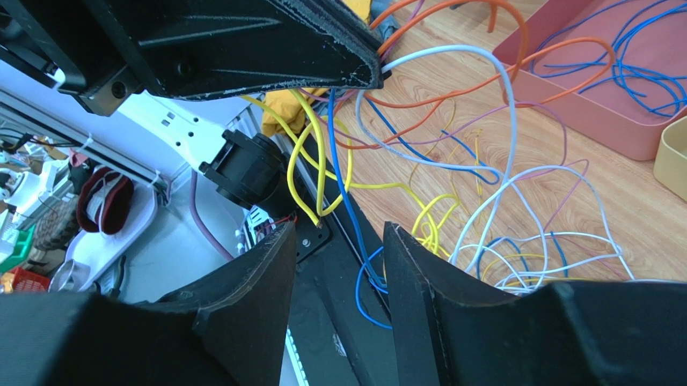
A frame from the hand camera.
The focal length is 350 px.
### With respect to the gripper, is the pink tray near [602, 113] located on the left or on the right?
right

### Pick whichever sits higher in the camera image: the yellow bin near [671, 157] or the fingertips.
The yellow bin near [671, 157]

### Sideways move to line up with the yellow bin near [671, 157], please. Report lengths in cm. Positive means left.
-25.6

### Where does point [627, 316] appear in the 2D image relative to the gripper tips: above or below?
Below

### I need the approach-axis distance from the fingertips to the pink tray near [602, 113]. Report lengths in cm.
16.5

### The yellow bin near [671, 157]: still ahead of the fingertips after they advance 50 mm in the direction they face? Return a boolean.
True

